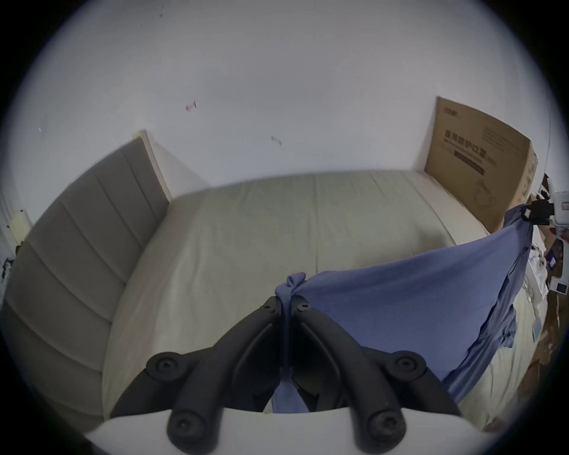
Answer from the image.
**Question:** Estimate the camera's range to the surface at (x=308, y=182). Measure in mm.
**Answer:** 691 mm.

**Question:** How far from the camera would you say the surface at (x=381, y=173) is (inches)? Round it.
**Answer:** 29 in.

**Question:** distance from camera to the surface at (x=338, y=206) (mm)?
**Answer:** 552 mm.

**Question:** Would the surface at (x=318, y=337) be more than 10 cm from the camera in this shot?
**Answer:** No.

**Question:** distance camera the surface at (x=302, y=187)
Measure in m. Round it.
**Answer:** 0.67 m.

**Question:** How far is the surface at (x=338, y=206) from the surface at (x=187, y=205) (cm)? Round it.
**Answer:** 63 cm.

